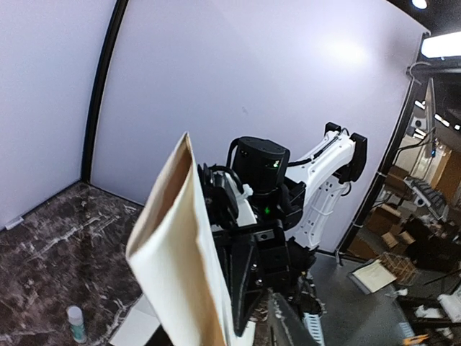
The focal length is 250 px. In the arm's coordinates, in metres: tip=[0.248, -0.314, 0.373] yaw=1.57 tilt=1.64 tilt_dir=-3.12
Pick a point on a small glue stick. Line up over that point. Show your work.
Small glue stick: pixel (74, 311)
Going straight down, the gripper lands: below the picture
Offset right in the picture ~ -0.164 m
Offset up in the picture ~ 0.131 m
Picture right, in the arm's axes = (cos(yaw), sin(yaw)) = (cos(1.57), sin(1.57)) = (0.001, 1.000)
Picture up, in the arm's axes = (-sin(yaw), cos(yaw)) = (-1.000, 0.001)
Move = offset right * picture right + offset up * picture up = -0.164 * (0.001, 1.000) + 0.131 * (-1.000, 0.001) = (-0.131, -0.164) m
Target = tip + move = (0.248, -0.314) + (-0.131, -0.164) = (0.117, -0.478) m
Length of the move = sqrt((-0.131)**2 + (-0.164)**2) = 0.210 m
Already lined up (within 0.02 m)? 0.210 >= 0.02, so no
